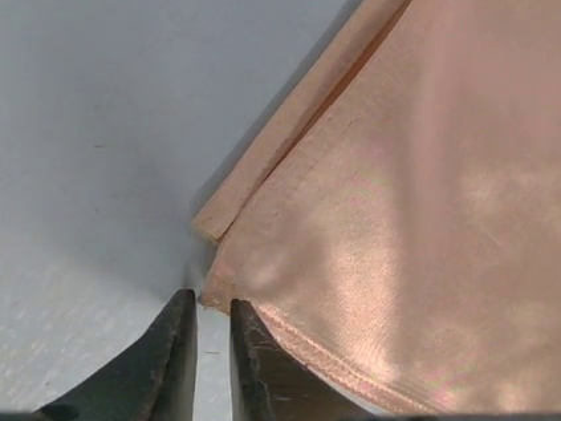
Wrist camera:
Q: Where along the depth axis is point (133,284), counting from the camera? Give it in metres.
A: Approximately 0.144m.
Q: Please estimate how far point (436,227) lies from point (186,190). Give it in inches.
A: It comes to 2.9in.
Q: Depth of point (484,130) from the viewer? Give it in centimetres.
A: 16.0cm, roughly.
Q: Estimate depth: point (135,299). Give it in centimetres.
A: I'd say 14.6cm.
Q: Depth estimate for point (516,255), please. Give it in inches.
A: Looks like 7.2in.
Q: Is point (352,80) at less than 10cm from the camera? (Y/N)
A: N
